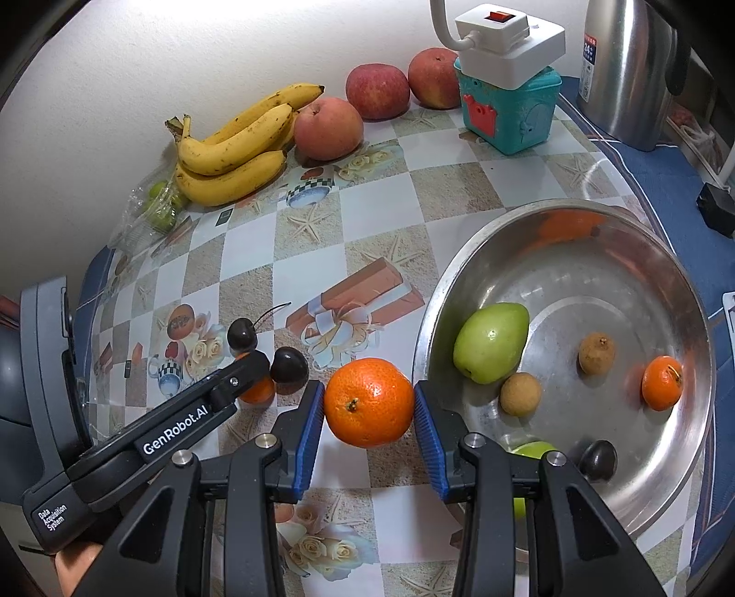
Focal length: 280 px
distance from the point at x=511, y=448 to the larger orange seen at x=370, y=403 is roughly 109 mm
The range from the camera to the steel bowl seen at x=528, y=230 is 159 mm.
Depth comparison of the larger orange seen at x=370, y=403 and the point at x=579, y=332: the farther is the point at x=579, y=332.
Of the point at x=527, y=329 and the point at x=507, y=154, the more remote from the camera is the point at x=507, y=154.
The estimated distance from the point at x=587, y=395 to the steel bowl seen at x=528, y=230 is 117 mm.
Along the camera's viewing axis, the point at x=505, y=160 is 210 mm out.
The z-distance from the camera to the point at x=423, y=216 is 212 mm.
